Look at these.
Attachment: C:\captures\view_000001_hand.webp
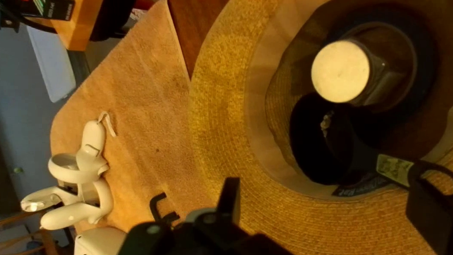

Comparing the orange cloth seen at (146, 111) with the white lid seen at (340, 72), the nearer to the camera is the white lid.
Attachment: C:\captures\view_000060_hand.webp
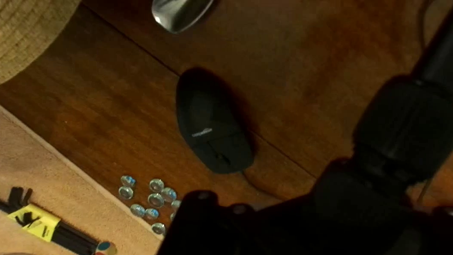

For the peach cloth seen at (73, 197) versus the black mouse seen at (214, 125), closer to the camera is the black mouse.
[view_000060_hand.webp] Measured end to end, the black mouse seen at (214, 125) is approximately 107 millimeters.
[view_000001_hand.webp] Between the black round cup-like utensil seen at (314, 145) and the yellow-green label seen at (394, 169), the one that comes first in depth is the yellow-green label.
